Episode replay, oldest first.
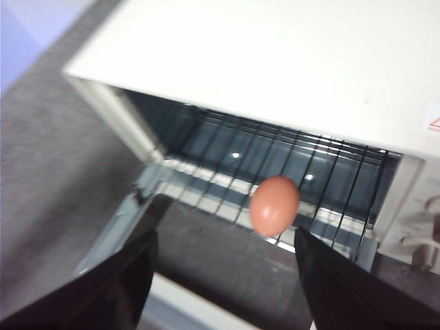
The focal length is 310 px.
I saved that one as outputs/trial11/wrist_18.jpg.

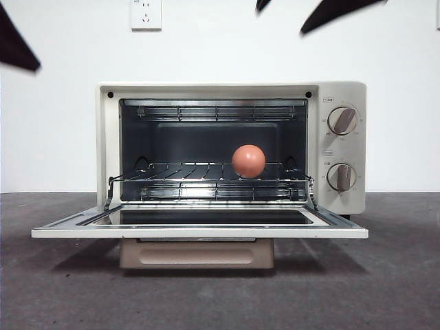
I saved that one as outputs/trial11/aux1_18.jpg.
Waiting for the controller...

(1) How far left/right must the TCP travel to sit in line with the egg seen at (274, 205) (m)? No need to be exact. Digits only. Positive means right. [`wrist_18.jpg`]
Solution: 0.04
